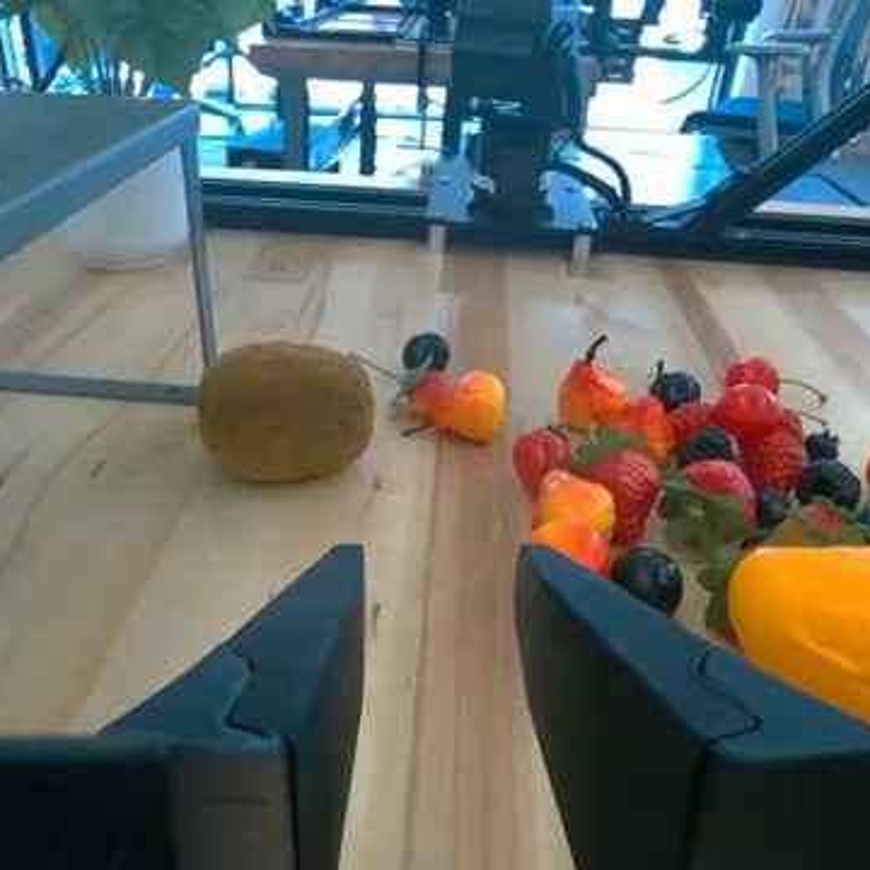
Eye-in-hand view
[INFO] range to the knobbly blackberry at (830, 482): 31.2 cm.
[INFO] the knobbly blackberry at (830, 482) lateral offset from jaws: Right 16.8 cm.
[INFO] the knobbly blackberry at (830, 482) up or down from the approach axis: Down.
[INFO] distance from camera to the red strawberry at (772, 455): 32.4 cm.
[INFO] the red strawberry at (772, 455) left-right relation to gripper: Right.
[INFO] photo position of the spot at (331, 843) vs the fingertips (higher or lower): Lower.
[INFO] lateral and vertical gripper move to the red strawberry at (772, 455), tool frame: Right 15.1 cm; down 6.1 cm.
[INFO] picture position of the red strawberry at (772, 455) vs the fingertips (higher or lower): Higher.
